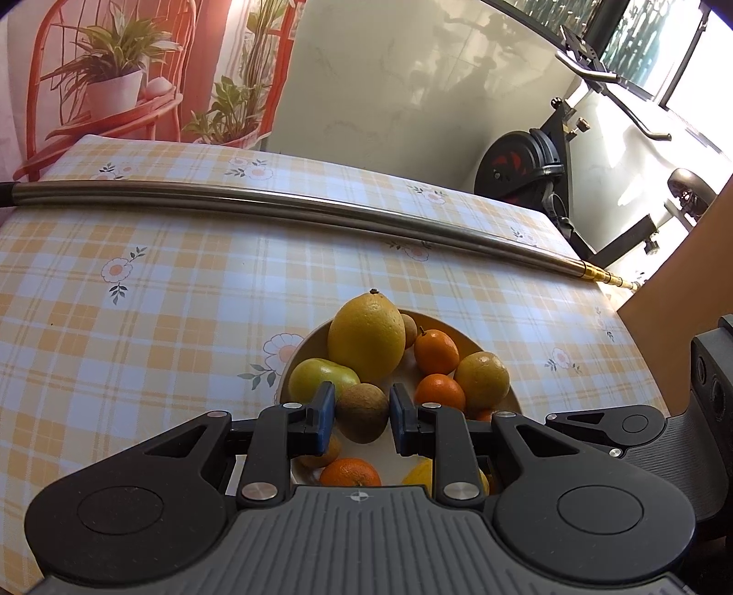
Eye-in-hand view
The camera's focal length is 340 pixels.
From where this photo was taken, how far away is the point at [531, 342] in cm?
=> approx. 36.3 cm
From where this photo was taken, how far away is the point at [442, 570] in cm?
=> approx. 4.0 cm
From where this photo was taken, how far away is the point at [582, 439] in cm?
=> approx. 17.2 cm
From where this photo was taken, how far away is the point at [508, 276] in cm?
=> approx. 43.4 cm
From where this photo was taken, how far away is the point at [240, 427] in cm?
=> approx. 9.1 cm
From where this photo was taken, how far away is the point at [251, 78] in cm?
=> approx. 84.0 cm
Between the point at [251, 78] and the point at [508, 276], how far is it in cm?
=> approx. 94.6 cm
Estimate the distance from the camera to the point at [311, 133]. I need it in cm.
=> approx. 132.0 cm
